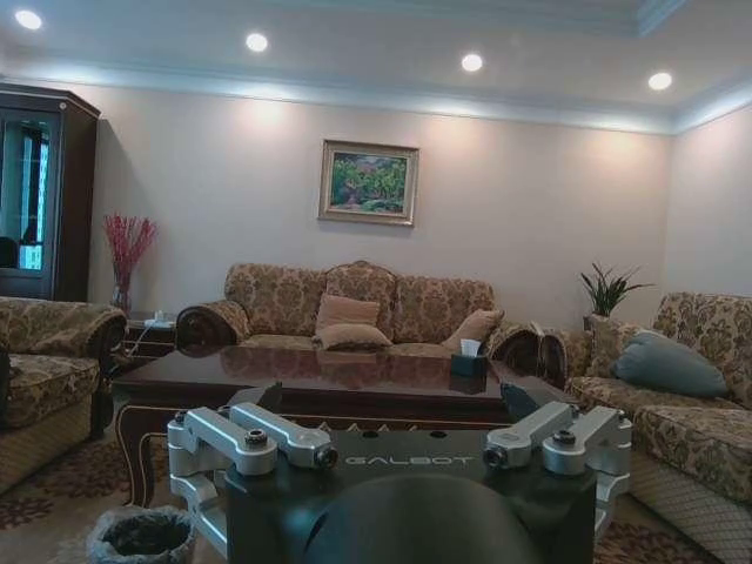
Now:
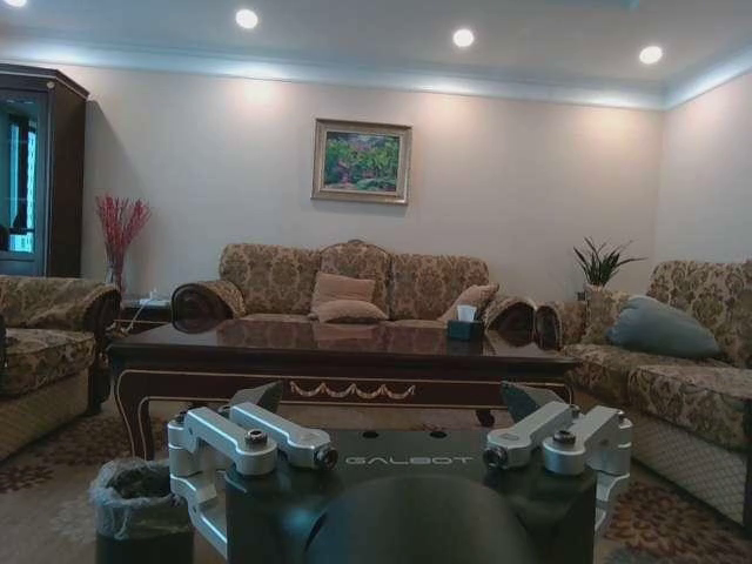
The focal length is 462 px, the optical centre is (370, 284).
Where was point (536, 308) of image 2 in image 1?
[541, 336]
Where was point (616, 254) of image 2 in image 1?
[623, 279]
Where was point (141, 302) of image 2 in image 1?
[146, 323]
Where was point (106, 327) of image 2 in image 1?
[111, 348]
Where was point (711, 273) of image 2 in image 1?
[719, 308]
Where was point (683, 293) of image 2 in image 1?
[690, 327]
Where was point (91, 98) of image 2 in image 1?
[102, 117]
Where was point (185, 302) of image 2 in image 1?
[189, 325]
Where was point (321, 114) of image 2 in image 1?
[329, 135]
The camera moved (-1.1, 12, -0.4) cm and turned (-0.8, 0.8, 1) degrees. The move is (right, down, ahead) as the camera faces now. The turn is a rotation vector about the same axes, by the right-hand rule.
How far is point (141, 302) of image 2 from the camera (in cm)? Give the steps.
In image 1: (146, 323)
Lens distortion: small
With the camera's turn undone = (146, 323) rotated by (0.8, -0.8, -1) degrees = (139, 321)
Shift in y = 321 − 302 = 19 px
Pixels from centre = 321 − 284 = 37 px
Depth = (focal length × move down − pixels from centre × move ahead) / shift = (462 × 12 − 37 × (-0.4)) / 19 = (5544 − (-14.8)) / 19 = 5558.8 / 19 = 292.6 cm
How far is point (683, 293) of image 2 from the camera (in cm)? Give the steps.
In image 1: (690, 327)
Lens distortion: small
With the camera's turn undone = (690, 327) rotated by (0.8, -0.8, -1) degrees = (681, 315)
Shift in y = 315 − 293 = 22 px
Pixels from centre = 315 − 284 = 31 px
Depth = (focal length × move down − pixels from centre × move ahead) / shift = (462 × 12 − 31 × (-0.4)) / 22 = (5544 − (-12.4)) / 22 = 5556.4 / 22 = 252.6 cm
